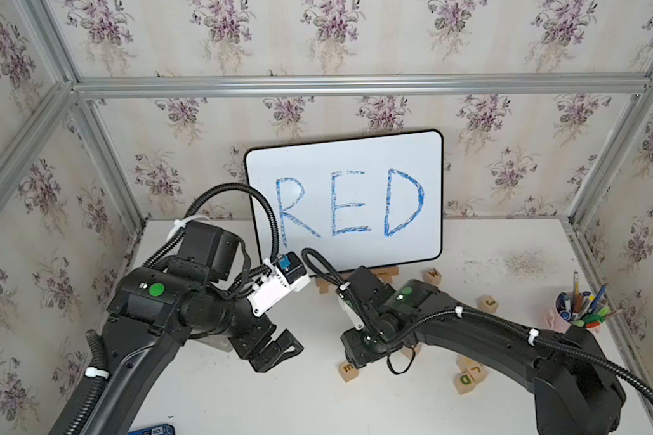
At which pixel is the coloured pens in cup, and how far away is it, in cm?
(580, 309), 92.8 cm
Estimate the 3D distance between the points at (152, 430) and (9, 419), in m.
0.237
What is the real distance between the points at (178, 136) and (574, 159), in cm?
95.3
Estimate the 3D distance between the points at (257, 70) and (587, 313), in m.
0.838
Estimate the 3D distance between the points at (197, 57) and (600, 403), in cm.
91.7
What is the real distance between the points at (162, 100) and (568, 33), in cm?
85.3
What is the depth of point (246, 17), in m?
0.886
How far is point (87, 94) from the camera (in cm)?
94.9
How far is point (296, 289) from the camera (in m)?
0.635
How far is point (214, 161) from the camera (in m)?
1.126
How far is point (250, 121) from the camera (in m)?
1.056
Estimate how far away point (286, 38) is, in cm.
92.1
